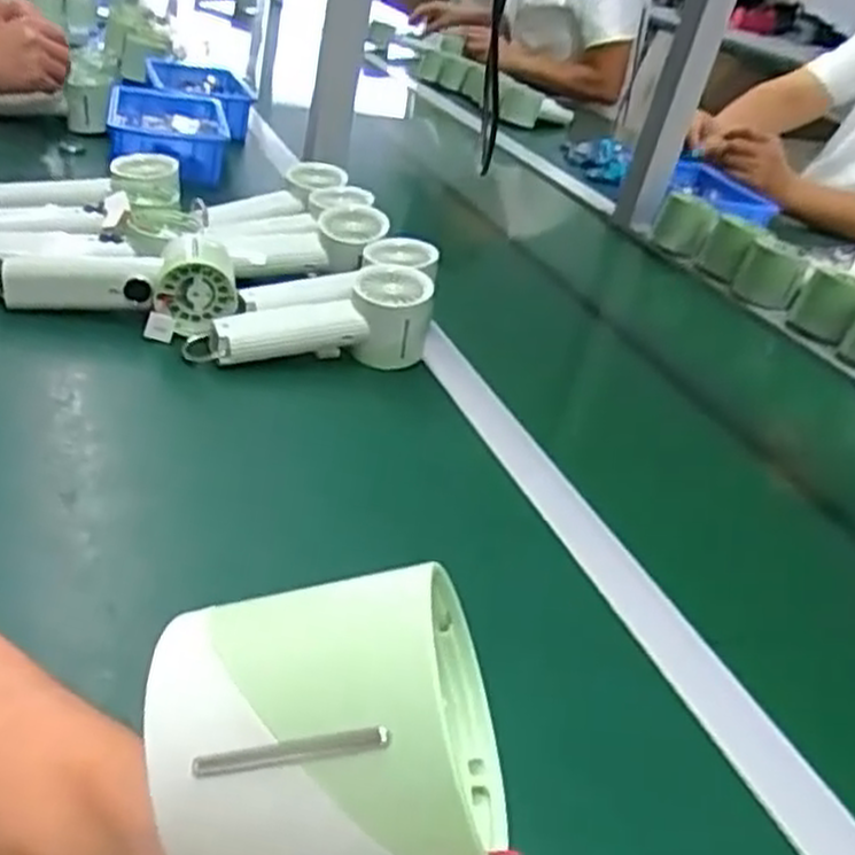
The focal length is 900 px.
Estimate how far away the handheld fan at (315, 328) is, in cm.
70.6
